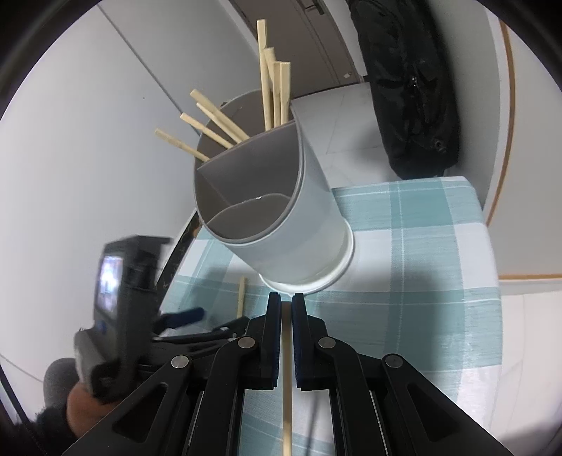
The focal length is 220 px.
Question: Please determine whether point <455, 145> is closer to the camera than point <354, 81>.
Answer: yep

Question: How far does the camera sit from point <272, 317>?
Answer: It's roughly 9.3 centimeters from the lens.

Question: Which one is closer to the lens, point <462, 214> or point <191, 111>, in this image?
Answer: Point <462, 214> is closer.

Question: Give an estimate of the distance between point <272, 317> and point <462, 214>.
Answer: That's roughly 22.9 centimeters.

Question: Would you say point <342, 148> lies more than 200 centimeters from where the camera is?
Answer: nope

Question: please estimate depth for point <386, 301>
Answer: It's about 17.8 centimeters away.

Question: Between point <354, 81> and point <386, 301>, how far is it?
Answer: Close to 243.6 centimeters.

Question: Taking depth into account, what's the distance between point <342, 148> and point <191, 111>?
Answer: ~99.5 centimeters

